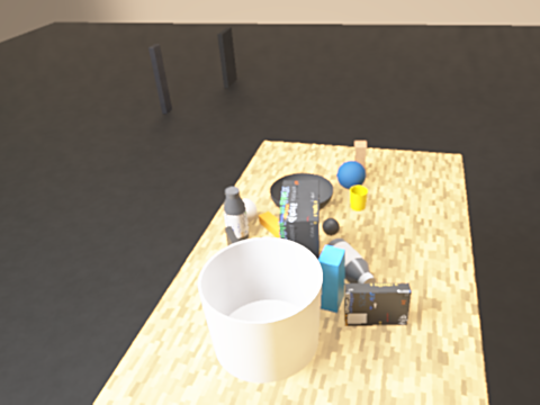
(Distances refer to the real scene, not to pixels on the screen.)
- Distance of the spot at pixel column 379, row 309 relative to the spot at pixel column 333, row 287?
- Approximately 3in.
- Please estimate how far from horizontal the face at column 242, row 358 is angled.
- Approximately 87 deg.
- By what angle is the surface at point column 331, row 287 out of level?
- Approximately 90 deg.
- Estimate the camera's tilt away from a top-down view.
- Approximately 57 deg.
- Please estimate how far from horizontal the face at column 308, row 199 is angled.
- Approximately 0 deg.
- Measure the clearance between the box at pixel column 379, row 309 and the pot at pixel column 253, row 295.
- Approximately 2in.
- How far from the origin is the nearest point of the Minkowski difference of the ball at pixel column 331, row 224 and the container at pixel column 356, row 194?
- Approximately 3in.
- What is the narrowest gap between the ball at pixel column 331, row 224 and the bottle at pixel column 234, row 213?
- Approximately 6in.
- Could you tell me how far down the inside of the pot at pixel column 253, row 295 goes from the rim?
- Approximately 6in.
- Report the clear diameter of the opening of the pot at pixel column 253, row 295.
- Approximately 7in.
